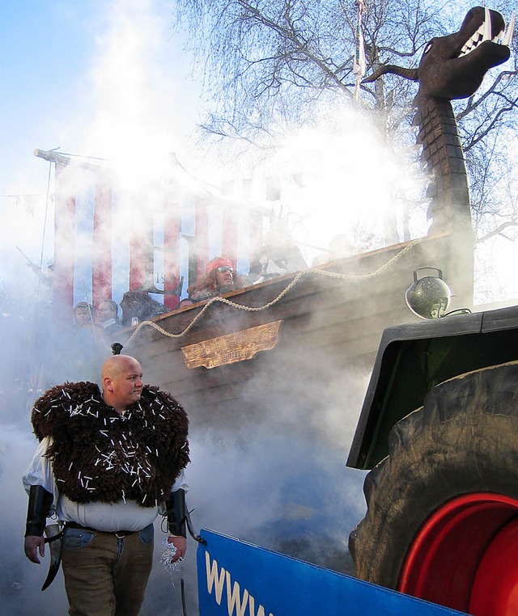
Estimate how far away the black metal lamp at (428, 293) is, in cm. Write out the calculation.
Opposite edges: (428, 267), (428, 319)
True span ≈ 27.5 cm
Span in pixels = 319 - 267 = 52 px
Focal length ≈ 570 px
Depth = focal length × true span / span in pixels = 570 × 27.5 / 52 = 301.4 cm
